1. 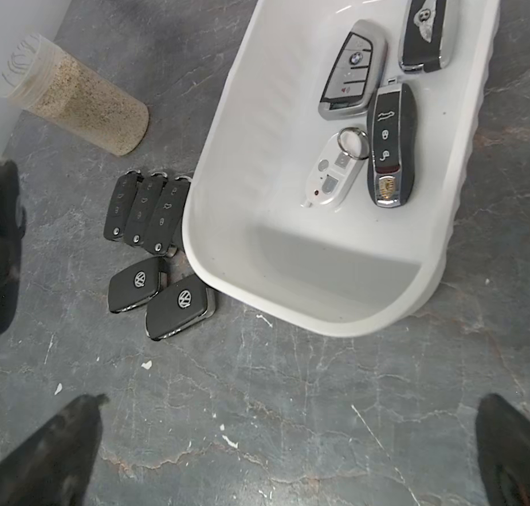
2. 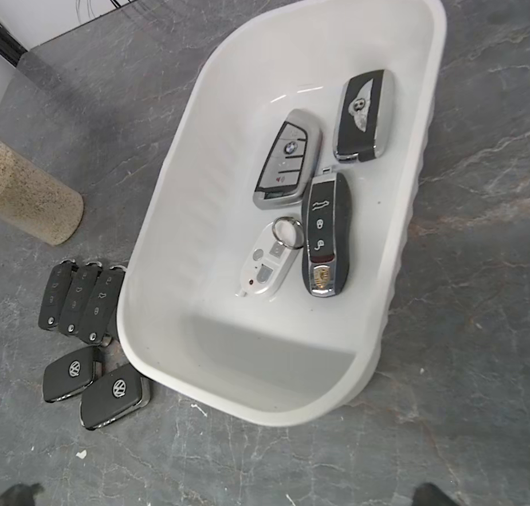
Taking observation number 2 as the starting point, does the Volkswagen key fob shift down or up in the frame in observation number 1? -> Up
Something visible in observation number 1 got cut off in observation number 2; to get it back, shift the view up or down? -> Down
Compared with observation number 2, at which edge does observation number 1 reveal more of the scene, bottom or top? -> Bottom
